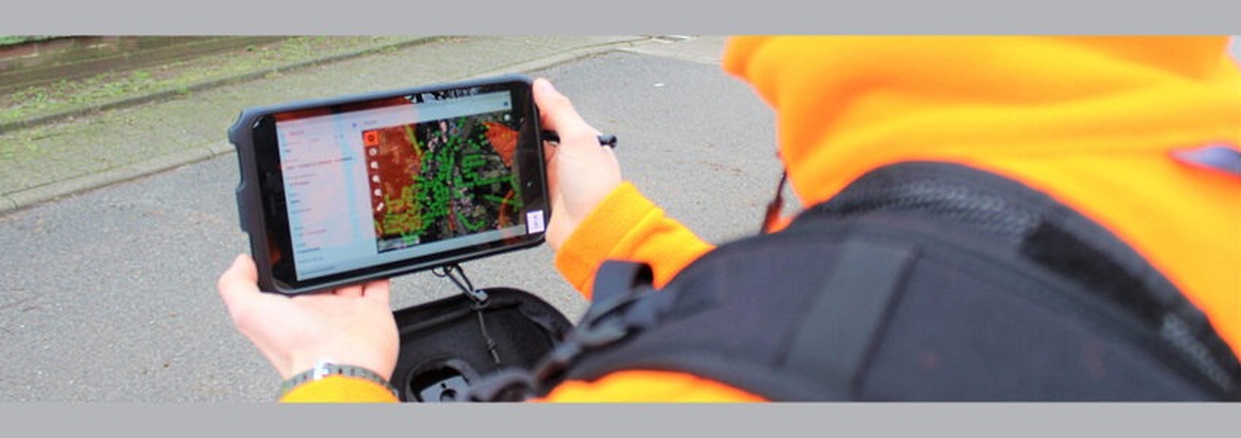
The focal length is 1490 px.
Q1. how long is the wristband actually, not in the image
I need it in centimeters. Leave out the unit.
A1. 6.3

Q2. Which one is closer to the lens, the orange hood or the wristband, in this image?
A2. orange hood

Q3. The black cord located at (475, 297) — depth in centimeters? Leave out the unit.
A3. 115.1

